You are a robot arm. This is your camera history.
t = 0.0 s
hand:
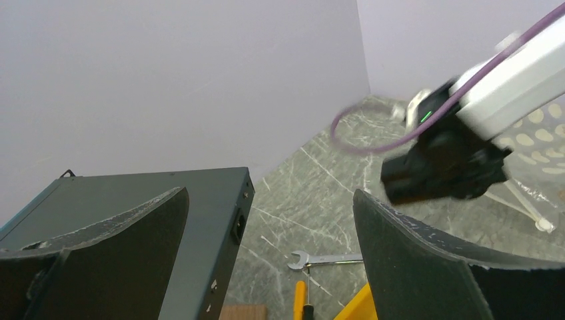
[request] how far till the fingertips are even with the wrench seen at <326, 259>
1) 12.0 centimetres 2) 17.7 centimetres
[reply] 1
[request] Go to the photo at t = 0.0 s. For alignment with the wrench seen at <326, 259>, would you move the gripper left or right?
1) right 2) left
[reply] 1
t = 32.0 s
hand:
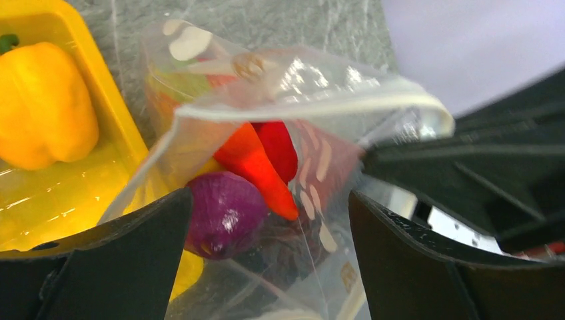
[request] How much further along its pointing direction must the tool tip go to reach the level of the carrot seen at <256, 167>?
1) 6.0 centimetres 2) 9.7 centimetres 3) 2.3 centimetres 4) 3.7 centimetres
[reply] 1
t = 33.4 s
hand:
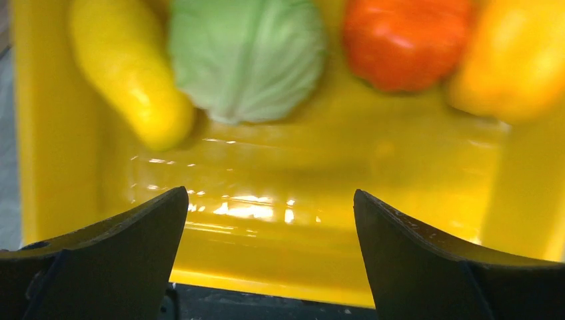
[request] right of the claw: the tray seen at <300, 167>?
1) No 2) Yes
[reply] 2
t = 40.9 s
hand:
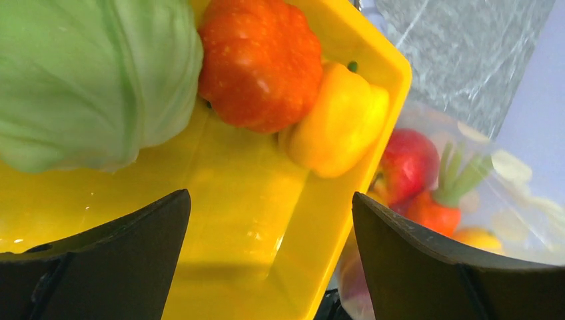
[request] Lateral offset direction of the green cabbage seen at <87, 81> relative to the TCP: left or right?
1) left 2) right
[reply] 1
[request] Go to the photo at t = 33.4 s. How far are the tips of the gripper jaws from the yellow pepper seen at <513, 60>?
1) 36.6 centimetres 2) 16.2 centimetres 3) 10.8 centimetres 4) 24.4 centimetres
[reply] 2
